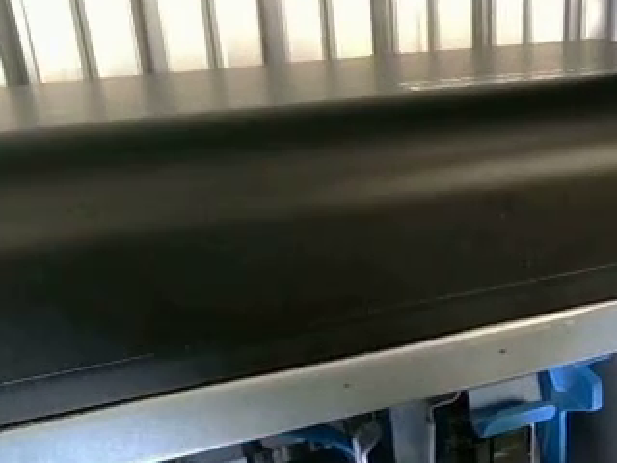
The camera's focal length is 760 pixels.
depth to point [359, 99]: 5 inches
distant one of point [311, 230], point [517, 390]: Point [517, 390]
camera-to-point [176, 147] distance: 4 inches
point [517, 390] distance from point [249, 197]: 3 inches
